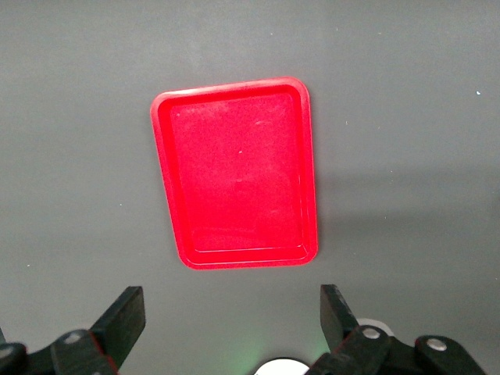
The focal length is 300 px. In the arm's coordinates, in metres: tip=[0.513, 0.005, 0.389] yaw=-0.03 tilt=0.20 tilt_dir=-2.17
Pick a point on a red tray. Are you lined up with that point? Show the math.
Red tray: pixel (239, 176)
Where the gripper would land: (270, 169)
Error right in the picture ≈ -0.057 m
Error up in the picture ≈ -0.012 m
Picture right, in the arm's axes = (cos(yaw), sin(yaw)) = (cos(-0.03), sin(-0.03)) = (1.000, -0.030)
Picture up, in the arm's axes = (-sin(yaw), cos(yaw)) = (0.030, 1.000)
Move = error right × picture right + error up × picture up = -0.057 × (1.000, -0.030) + (-0.012) × (0.030, 1.000) = (-0.057, -0.010) m
New position = tip + move = (0.513, 0.005) + (-0.057, -0.010) = (0.456, -0.005) m
Distance to move = √((-0.057)² + (-0.010)²) = 0.058 m
Lined up (within 0.02 m)? 0.058 ≥ 0.02, so no
